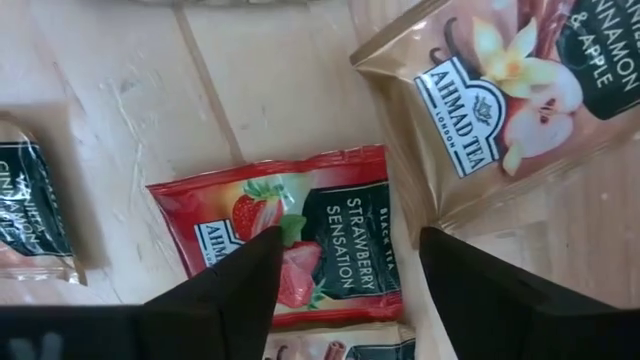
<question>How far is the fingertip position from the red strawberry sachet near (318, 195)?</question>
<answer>1.9 cm.</answer>
